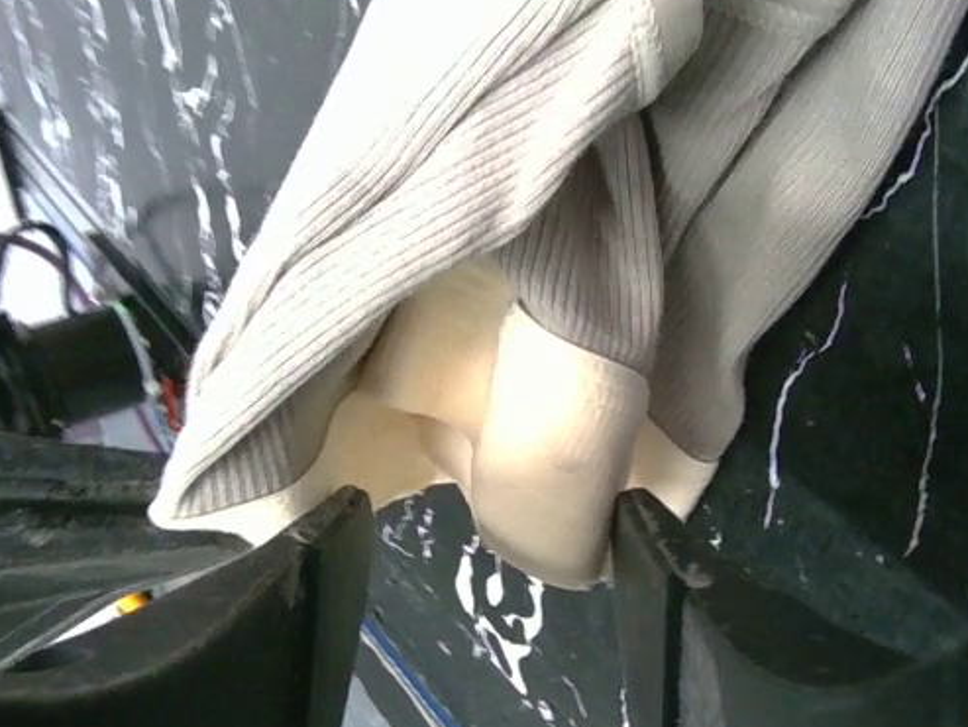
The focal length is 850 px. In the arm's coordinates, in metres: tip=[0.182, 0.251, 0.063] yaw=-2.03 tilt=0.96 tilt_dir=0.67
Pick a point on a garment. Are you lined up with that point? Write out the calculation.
Garment: pixel (666, 158)
Going straight down, the gripper lands at: (486, 504)
Error right in the picture ≈ 0.007 m
Error up in the picture ≈ 0.057 m
Picture right, in the arm's axes = (cos(yaw), sin(yaw)) = (cos(-2.03), sin(-2.03)) = (-0.443, -0.896)
Picture up, in the arm's axes = (-sin(yaw), cos(yaw)) = (0.896, -0.443)
Move = error right × picture right + error up × picture up = 0.007 × (-0.443, -0.896) + 0.057 × (0.896, -0.443) = (0.048, -0.032) m
Target = tip + move = (0.182, 0.251) + (0.048, -0.032) = (0.230, 0.219) m
Length of the move = √(0.048² + (-0.032)²) = 0.058 m
Lined up (within 0.02 m)? 0.058 ≥ 0.02, so no
